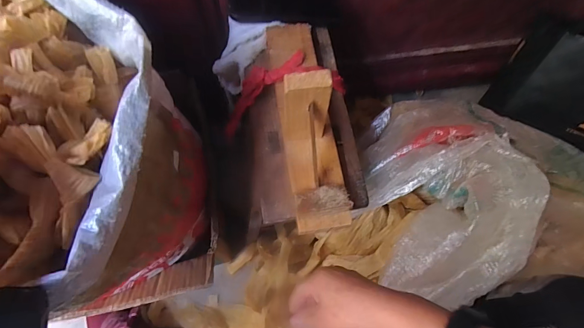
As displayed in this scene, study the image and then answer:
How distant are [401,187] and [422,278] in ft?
0.401

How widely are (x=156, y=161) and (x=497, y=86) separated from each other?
0.844 metres

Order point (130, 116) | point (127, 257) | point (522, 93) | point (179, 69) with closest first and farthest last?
point (130, 116) → point (127, 257) → point (179, 69) → point (522, 93)

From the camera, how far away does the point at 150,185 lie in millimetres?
284

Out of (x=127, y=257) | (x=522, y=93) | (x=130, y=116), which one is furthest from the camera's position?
(x=522, y=93)

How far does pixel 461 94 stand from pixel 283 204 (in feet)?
2.434

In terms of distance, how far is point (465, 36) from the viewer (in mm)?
717

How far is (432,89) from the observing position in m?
0.885

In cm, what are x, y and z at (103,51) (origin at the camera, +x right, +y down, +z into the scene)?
(-16.3, -9.7, 28.2)

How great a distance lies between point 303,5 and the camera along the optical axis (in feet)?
1.753

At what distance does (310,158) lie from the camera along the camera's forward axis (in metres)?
0.371

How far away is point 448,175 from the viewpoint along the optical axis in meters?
0.456

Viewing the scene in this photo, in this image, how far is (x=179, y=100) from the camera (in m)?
0.487

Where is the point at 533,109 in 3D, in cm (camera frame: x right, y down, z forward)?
(51.8, -11.6, 69.4)

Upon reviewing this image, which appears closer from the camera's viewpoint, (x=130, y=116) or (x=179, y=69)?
(x=130, y=116)

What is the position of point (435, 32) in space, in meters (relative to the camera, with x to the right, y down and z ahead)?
(0.312, -0.286, 0.704)

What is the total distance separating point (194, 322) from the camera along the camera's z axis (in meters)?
0.608

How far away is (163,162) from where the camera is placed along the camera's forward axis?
303 mm

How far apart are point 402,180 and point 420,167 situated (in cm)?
2.7

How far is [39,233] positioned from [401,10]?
2.103ft

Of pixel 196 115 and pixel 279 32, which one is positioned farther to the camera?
pixel 196 115

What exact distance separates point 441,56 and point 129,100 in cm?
77.4

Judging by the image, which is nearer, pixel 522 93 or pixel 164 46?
pixel 164 46
